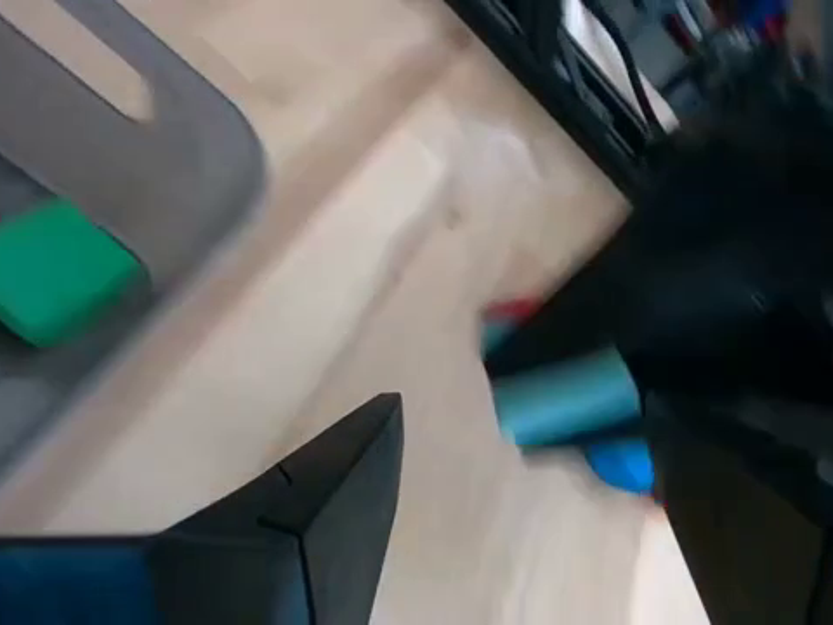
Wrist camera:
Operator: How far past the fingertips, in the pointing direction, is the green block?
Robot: Around 53mm.
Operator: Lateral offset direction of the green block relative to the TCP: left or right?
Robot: Left.
